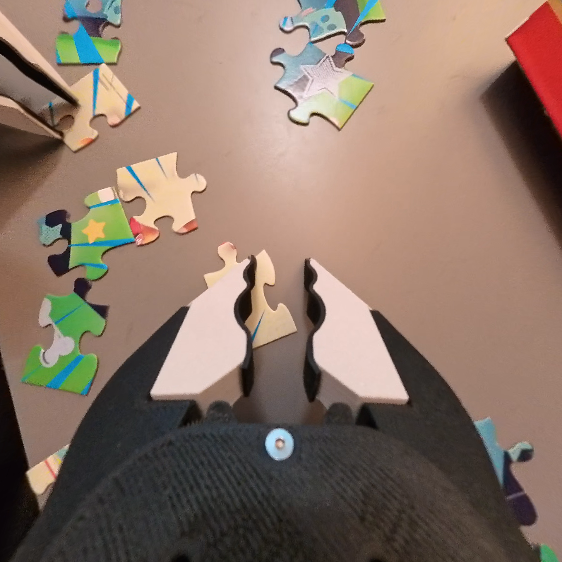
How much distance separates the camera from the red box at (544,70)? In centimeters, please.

Roughly 13.5 cm.

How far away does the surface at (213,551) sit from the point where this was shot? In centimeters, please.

Roughly 3.7 cm.

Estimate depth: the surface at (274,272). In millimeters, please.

Roughly 157 mm.

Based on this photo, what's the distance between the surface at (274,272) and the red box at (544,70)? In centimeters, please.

Roughly 19.4 cm.

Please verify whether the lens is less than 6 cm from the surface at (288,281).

Nope.

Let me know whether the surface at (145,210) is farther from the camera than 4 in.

Yep.

